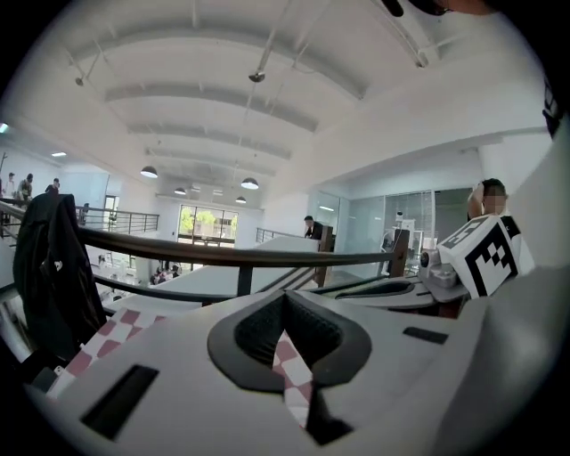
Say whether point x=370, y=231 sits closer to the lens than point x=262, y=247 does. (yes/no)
no
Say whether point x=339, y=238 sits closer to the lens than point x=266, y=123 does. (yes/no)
no
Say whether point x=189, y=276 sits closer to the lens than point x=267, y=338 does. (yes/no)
no
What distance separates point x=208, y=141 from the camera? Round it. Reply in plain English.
The distance between the lens and point x=208, y=141 is 336 cm.
